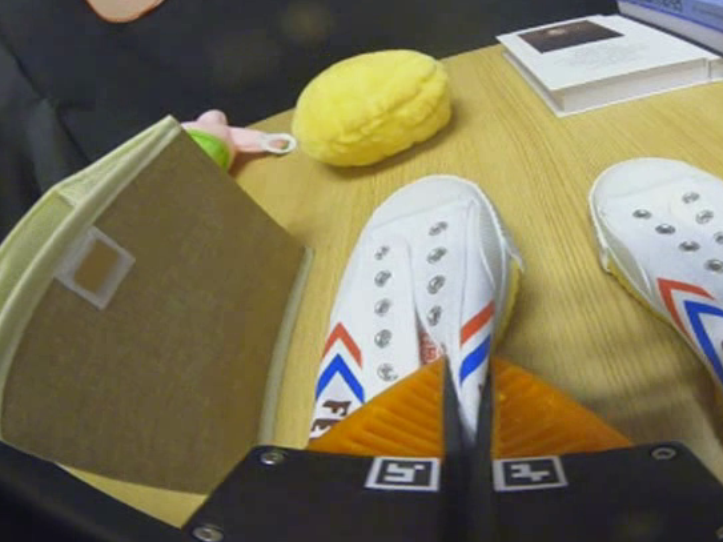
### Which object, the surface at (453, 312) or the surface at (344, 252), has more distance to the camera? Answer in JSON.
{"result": "surface at (344, 252)"}

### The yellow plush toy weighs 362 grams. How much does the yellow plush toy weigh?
362 grams

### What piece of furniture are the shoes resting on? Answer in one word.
Table

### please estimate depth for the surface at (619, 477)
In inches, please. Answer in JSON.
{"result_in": 2.5}

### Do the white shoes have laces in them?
No, they are unlaced

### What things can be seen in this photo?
A pair of white shoes, a yellow plush toy, a brown fabric box or bin, a pink and green toy, and some books are in view.

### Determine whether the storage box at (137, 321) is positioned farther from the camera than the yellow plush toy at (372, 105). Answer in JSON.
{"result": false}

